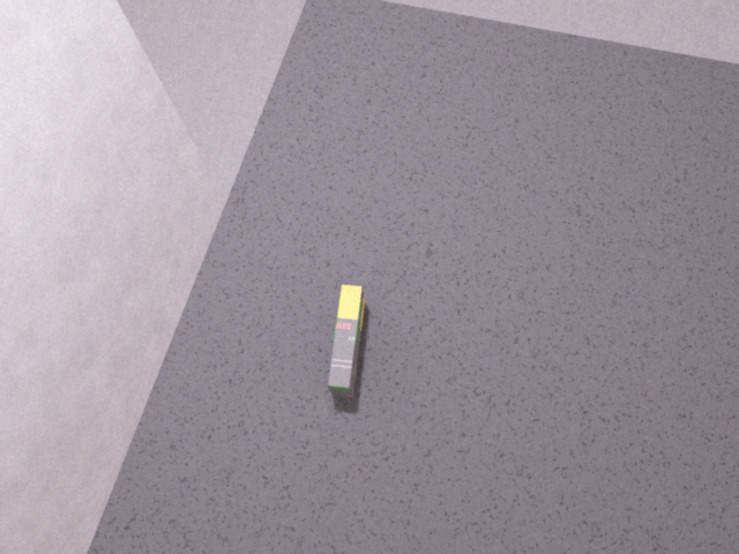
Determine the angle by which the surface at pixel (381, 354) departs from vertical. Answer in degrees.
90

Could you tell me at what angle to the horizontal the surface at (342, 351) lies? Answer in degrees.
0

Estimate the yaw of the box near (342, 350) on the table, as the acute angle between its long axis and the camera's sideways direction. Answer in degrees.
83

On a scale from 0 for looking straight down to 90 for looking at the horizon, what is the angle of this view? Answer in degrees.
21

